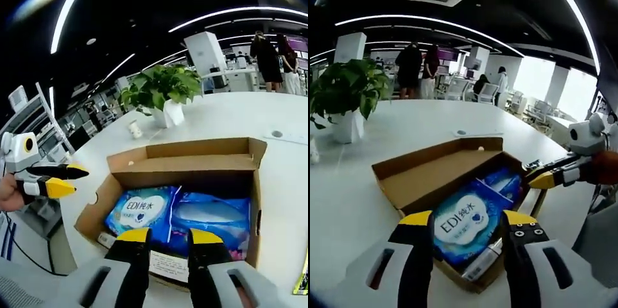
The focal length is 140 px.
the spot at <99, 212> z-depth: 0.26 metres
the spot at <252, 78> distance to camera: 2.12 metres
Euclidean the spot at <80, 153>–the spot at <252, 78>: 3.47 metres
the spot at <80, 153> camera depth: 1.13 metres
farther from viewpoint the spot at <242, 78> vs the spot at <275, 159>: the spot at <242, 78>
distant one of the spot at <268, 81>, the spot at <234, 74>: the spot at <234, 74>
